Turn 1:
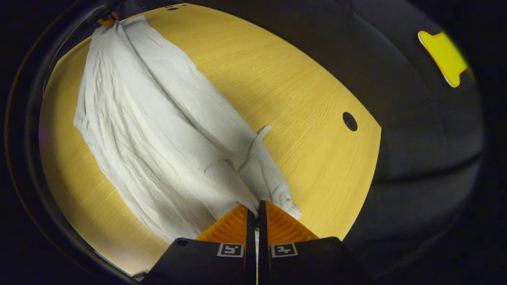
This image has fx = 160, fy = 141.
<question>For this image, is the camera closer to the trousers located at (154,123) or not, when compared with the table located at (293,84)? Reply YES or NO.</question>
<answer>YES</answer>
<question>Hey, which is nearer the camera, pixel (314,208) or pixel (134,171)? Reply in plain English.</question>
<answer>Pixel (134,171), it seems.</answer>
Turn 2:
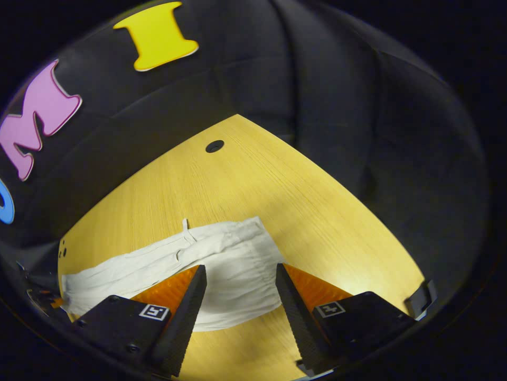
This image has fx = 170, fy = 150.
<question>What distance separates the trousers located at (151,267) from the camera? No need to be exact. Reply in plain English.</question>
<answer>The camera is 9 in from the trousers located at (151,267).</answer>
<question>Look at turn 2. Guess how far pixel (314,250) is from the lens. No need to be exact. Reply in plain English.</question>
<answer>Close to 9 in.</answer>
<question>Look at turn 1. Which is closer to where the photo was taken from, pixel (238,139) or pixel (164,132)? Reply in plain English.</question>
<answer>Pixel (164,132) is closest.</answer>
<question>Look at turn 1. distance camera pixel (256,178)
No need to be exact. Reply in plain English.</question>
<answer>About 7 in from the camera.</answer>
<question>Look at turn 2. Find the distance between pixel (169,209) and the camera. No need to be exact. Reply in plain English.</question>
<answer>Around 13 in.</answer>
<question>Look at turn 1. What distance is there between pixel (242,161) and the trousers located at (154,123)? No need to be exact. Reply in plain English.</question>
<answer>My estimate is 5 in.</answer>
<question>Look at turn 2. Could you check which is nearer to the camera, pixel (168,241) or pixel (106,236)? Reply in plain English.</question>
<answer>Going with pixel (168,241).</answer>
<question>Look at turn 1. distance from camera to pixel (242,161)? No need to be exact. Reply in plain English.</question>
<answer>About 7 in.</answer>
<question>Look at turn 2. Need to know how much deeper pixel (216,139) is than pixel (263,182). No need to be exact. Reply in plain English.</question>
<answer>I'd say 5 in.</answer>
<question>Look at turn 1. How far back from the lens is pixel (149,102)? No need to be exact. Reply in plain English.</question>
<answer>6 in or so.</answer>
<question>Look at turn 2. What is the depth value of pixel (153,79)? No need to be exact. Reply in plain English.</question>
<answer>Estimated at 11 in.</answer>
